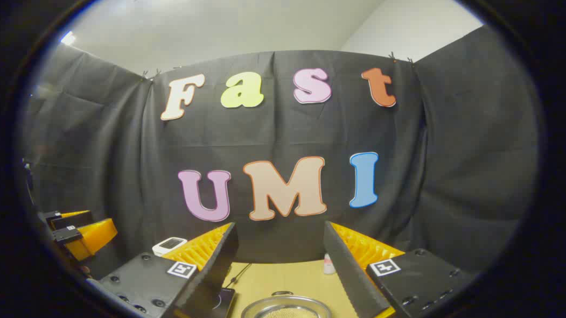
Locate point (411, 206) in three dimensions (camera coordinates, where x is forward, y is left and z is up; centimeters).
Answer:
(78.2, -75.9, -32.6)

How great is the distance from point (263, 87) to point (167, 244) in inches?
42.68

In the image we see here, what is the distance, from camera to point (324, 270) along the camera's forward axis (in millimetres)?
638

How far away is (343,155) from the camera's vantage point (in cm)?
79.4

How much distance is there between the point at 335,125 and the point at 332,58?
48.4cm

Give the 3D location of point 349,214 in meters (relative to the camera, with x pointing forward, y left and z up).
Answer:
(0.791, -0.336, -0.324)

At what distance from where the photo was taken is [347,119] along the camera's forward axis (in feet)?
2.62

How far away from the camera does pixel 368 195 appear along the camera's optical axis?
79.2cm

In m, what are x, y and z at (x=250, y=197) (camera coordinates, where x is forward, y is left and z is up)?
(0.786, 0.154, -0.205)

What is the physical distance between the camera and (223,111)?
79.9cm

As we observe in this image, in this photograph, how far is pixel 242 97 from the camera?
0.81m

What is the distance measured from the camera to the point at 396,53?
0.87m

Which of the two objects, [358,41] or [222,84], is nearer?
[222,84]

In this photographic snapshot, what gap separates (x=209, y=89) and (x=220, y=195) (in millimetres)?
634

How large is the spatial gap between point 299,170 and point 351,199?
0.32 m

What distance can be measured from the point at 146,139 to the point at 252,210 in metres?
0.72

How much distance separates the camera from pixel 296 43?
1.77 metres

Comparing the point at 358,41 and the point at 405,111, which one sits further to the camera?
the point at 358,41

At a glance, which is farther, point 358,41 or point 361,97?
point 358,41

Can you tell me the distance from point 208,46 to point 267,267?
2601mm

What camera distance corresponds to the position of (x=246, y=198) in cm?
78.5
